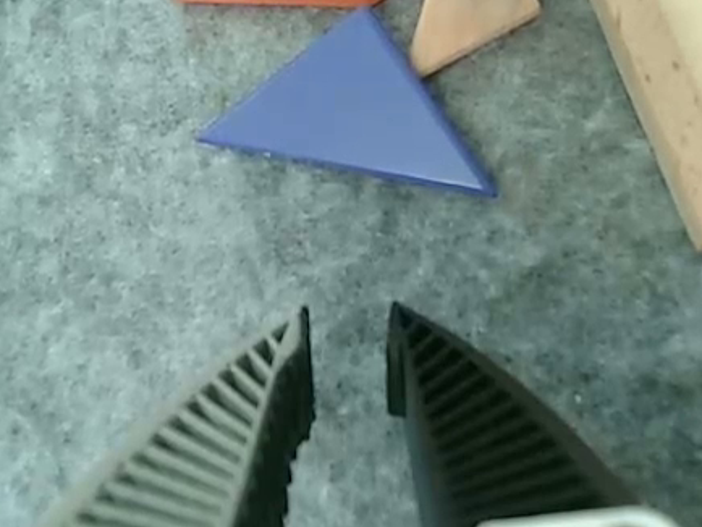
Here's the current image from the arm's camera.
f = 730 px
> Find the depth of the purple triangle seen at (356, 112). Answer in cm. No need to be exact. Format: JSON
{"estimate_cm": 15}
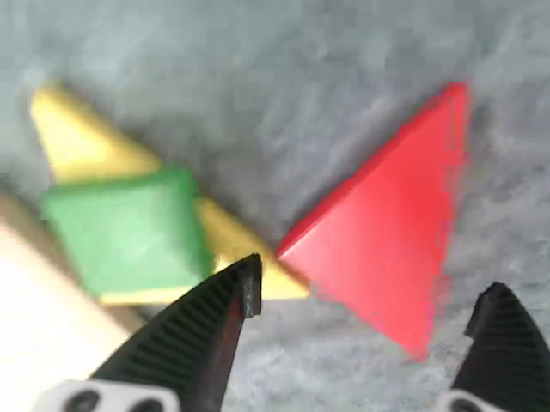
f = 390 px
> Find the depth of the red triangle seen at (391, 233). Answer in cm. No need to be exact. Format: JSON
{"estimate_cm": 12}
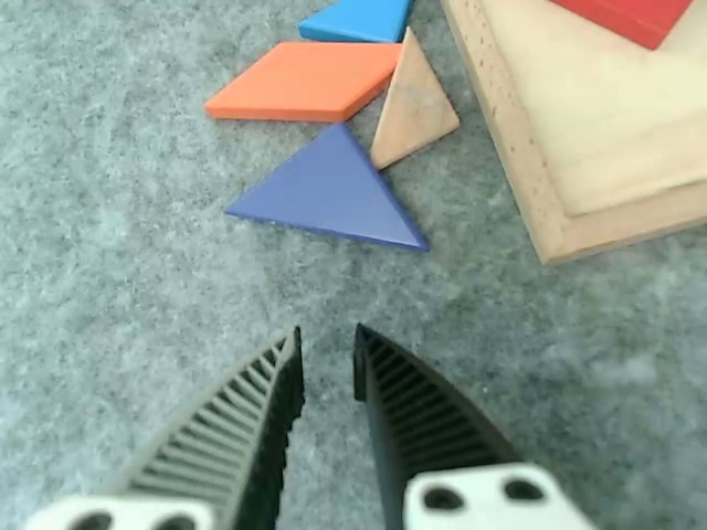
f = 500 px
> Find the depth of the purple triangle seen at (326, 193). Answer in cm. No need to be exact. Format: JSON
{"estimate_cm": 15}
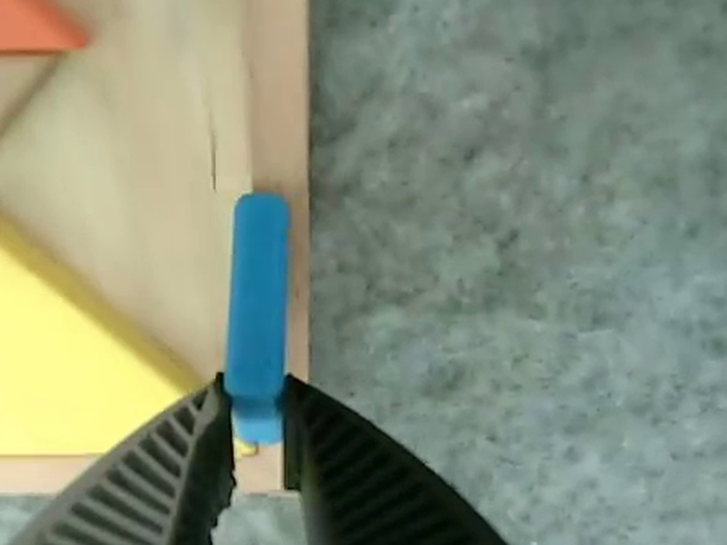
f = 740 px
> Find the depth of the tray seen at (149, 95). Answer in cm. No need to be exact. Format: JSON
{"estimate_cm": 13}
